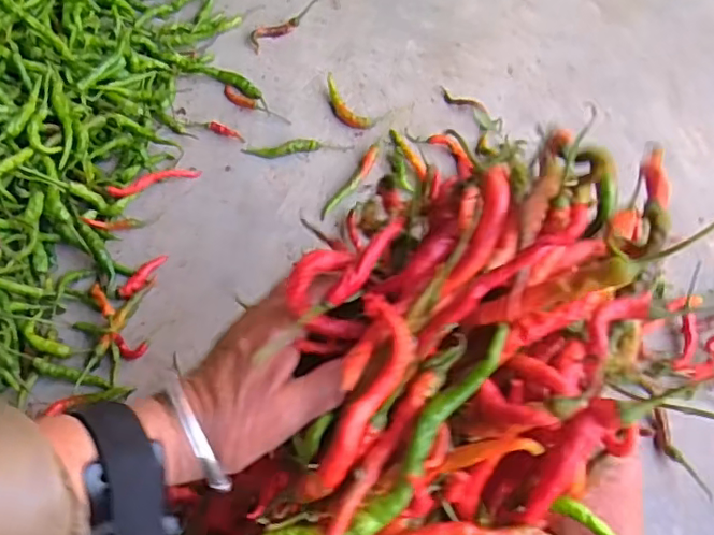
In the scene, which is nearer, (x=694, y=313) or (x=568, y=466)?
(x=568, y=466)

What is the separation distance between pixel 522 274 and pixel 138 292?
1.378 ft

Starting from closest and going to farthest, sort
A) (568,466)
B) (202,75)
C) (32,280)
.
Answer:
(568,466) < (32,280) < (202,75)

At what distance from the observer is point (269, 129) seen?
2.277 ft

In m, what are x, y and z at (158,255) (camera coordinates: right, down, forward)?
(-0.196, -0.012, 0.624)

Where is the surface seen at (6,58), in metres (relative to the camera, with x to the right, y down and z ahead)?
(-0.349, -0.209, 0.624)

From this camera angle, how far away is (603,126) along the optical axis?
770mm

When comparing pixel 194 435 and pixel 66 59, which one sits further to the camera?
pixel 66 59

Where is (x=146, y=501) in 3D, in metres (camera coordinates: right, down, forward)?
(-0.090, 0.100, 0.271)

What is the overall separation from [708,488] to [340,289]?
0.43 m

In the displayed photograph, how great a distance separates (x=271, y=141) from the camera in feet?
2.26

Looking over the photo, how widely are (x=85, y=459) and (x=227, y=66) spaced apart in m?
0.57

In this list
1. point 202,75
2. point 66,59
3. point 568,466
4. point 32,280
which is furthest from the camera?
point 202,75

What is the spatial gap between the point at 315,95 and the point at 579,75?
0.32 metres

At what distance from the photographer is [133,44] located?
2.372 feet

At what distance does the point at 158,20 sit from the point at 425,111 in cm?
33.4

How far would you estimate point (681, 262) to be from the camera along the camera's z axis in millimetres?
629

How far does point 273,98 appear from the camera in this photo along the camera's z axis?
2.374 feet

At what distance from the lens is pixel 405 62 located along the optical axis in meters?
0.77

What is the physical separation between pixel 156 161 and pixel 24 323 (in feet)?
0.69

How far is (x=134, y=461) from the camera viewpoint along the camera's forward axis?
0.877 feet

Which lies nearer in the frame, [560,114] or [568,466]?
[568,466]

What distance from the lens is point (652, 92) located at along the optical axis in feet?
2.59
